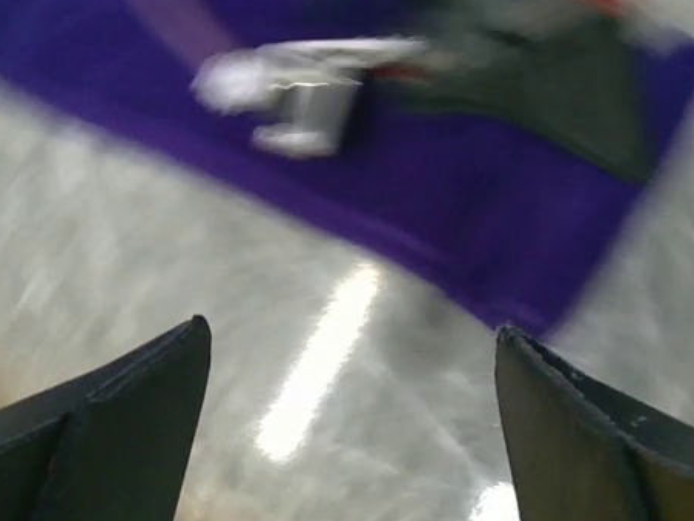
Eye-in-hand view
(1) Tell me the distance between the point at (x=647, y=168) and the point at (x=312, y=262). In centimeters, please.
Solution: About 17.1 cm apart.
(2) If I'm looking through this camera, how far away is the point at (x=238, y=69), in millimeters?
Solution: It's roughly 260 mm from the lens.
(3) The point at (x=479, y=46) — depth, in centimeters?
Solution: That's 23.9 cm.
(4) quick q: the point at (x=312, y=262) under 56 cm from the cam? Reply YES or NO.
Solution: YES
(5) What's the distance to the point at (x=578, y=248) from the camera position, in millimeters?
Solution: I'd say 298 mm.
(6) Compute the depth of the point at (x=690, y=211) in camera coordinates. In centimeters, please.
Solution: I'd say 29.2 cm.
